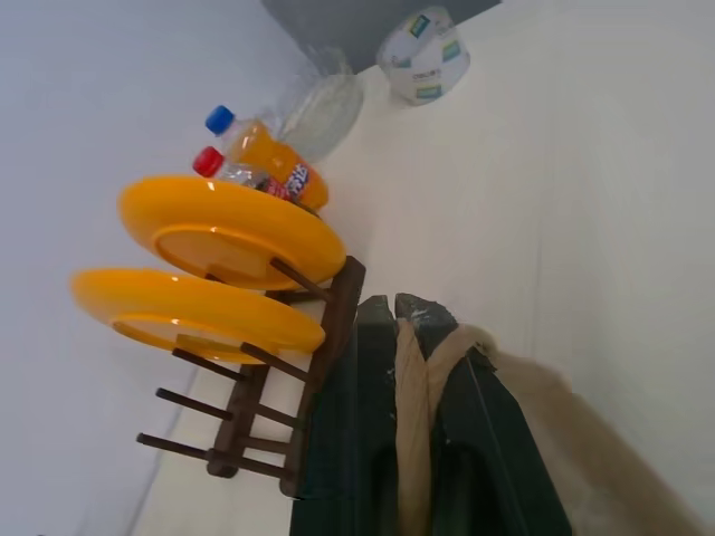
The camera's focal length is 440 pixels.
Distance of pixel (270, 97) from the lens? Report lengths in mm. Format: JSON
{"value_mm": 656}
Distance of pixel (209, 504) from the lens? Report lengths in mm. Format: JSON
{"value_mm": 395}
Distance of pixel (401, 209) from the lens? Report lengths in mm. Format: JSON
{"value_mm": 428}
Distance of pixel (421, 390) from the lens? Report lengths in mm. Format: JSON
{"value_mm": 63}
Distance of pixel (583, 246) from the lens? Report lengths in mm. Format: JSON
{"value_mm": 292}
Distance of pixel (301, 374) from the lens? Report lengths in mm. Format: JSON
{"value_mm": 349}
